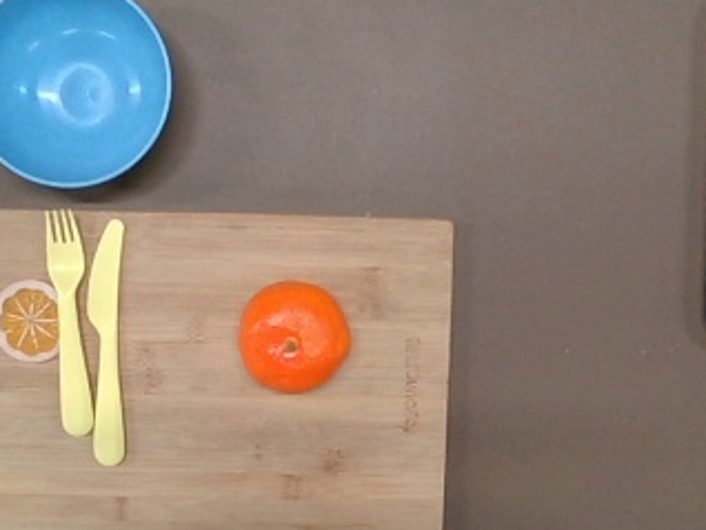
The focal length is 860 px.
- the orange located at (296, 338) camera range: 55 centimeters
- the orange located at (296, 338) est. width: 7 centimeters
